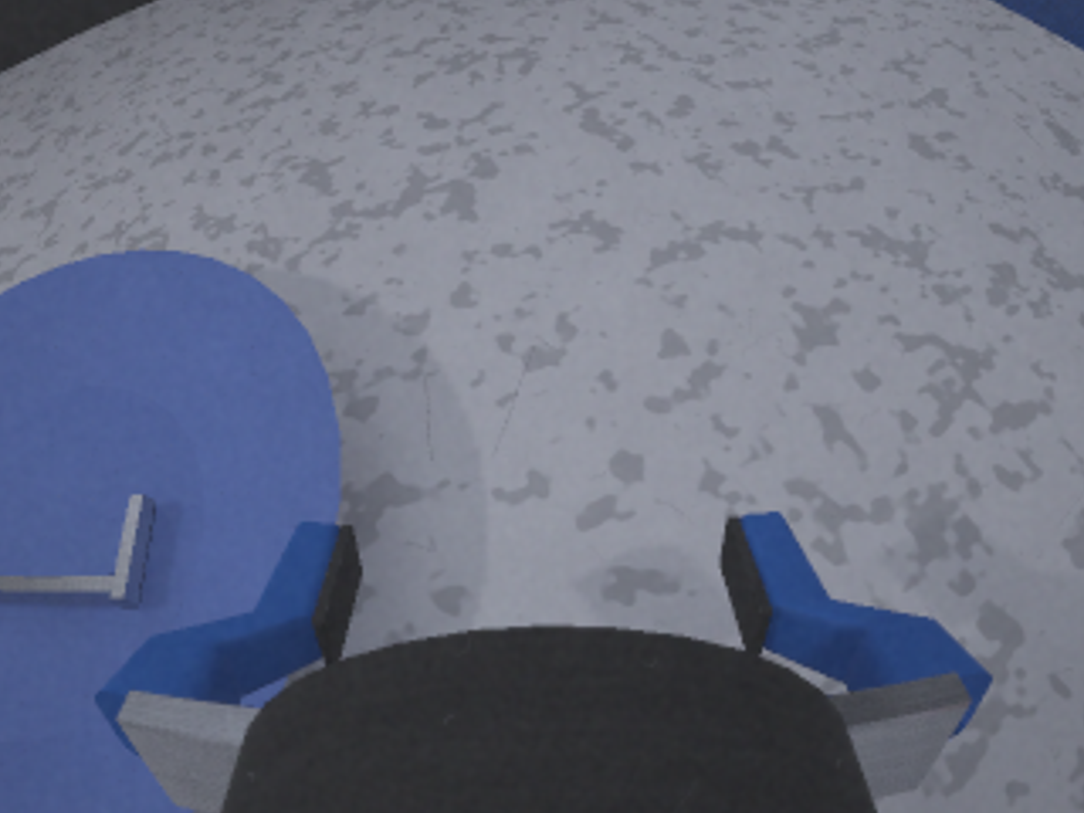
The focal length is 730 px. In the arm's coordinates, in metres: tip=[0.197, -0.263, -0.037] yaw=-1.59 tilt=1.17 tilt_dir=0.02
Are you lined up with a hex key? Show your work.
Hex key: pixel (69, 587)
Where the gripper would land if lowered straight down: (555, 619)
Error right in the picture ≈ -0.116 m
Error up in the picture ≈ -0.001 m
Picture right, in the arm's axes = (cos(yaw), sin(yaw)) = (cos(-1.59), sin(-1.59)) = (-0.019, -1.000)
Picture up, in the arm's axes = (-sin(yaw), cos(yaw)) = (1.000, -0.019)
Move = error right · picture right + error up · picture up = -0.116 · (-0.019, -1.000) + (-0.001) · (1.000, -0.019) = (0.001, 0.116) m
Target = tip + move = (0.197, -0.263) + (0.001, 0.116) = (0.198, -0.147) m
Length of the move = √(0.001² + 0.116²) = 0.116 m
Lined up (within 0.02 m)? 0.116 ≥ 0.02, so no
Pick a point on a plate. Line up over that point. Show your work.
Plate: pixel (45, 492)
Where the gripper would land if lowered straight down: (555, 619)
Error right in the picture ≈ -0.143 m
Error up in the picture ≈ 0.029 m
Picture right, in the arm's axes = (cos(yaw), sin(yaw)) = (cos(-1.59), sin(-1.59)) = (-0.019, -1.000)
Picture up, in the arm's axes = (-sin(yaw), cos(yaw)) = (1.000, -0.019)
Move = error right · picture right + error up · picture up = -0.143 · (-0.019, -1.000) + 0.029 · (1.000, -0.019) = (0.032, 0.142) m
Target = tip + move = (0.197, -0.263) + (0.032, 0.142) = (0.229, -0.121) m
Length of the move = √(0.032² + 0.142²) = 0.146 m
Lined up to begin with (within 0.02 m)? 0.146 ≥ 0.02, so no
